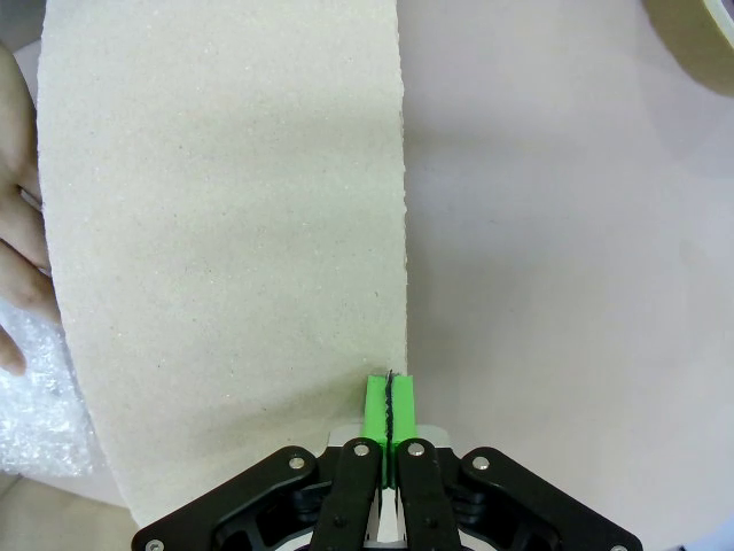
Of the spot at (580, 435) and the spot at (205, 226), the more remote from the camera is the spot at (580, 435).
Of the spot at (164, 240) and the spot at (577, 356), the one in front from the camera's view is the spot at (164, 240).
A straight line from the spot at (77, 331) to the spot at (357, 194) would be 11.0 cm long.
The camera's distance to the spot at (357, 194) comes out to 13.5 cm.
